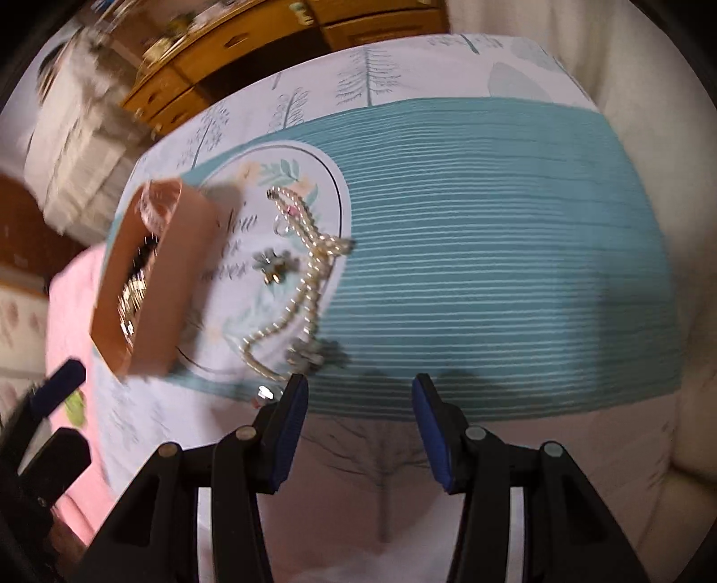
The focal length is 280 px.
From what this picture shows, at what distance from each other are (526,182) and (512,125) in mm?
54

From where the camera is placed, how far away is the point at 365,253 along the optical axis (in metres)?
0.158

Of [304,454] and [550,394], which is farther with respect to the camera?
[304,454]

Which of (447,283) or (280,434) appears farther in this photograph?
(447,283)

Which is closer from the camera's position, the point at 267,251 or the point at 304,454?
the point at 304,454

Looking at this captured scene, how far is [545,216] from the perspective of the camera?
0.425 feet

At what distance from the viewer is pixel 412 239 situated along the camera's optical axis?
152 millimetres

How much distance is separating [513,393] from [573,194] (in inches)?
5.13

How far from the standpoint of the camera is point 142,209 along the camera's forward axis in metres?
0.166

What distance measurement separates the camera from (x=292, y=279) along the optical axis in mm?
170

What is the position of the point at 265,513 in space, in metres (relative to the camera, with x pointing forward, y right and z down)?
(0.148, -0.068, 0.146)

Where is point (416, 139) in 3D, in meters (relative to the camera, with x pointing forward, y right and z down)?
(0.162, 0.040, -0.118)

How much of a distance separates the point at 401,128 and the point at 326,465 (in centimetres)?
23.0

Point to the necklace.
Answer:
(287, 314)

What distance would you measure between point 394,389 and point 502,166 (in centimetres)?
15.3

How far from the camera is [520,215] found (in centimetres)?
13.5

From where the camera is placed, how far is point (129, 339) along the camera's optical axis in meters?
0.209

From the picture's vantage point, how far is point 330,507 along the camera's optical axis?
137 mm
